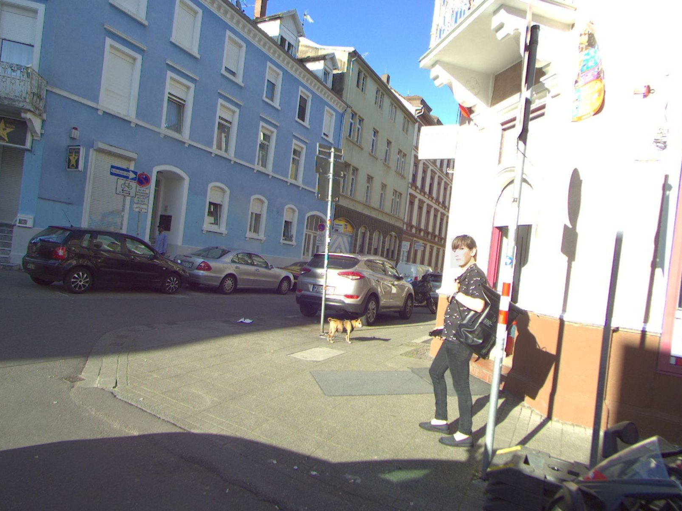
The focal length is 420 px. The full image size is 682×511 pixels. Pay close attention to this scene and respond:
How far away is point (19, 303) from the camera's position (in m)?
7.62

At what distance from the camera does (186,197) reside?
664 inches

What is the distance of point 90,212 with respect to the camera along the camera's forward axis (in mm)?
13547

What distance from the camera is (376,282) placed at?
9902 mm

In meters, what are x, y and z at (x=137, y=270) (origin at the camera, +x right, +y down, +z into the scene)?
(-5.07, 0.36, 10.46)

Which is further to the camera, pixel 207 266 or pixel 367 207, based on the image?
pixel 367 207

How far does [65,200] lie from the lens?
12.9 meters

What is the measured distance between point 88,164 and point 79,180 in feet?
1.87

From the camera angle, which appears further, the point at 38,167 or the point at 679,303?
the point at 38,167

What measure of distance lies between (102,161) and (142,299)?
6147 mm

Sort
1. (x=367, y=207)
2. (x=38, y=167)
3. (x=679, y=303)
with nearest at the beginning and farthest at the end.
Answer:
1. (x=679, y=303)
2. (x=38, y=167)
3. (x=367, y=207)

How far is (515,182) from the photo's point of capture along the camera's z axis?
585 centimetres

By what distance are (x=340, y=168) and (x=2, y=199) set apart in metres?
11.4

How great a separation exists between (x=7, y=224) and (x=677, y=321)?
644 inches

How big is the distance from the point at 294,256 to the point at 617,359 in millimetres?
20284

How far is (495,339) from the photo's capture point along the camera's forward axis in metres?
3.10

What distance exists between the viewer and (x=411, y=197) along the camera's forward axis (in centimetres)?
3922

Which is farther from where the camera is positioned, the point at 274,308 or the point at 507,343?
the point at 274,308

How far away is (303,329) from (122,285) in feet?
16.1

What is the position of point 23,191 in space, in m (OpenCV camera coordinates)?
(-9.11, -1.76, 12.14)

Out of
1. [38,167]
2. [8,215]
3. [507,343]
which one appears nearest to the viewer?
[507,343]

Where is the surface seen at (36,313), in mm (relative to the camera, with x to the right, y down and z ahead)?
(-4956, 912, 6842)

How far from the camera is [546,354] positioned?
182 inches
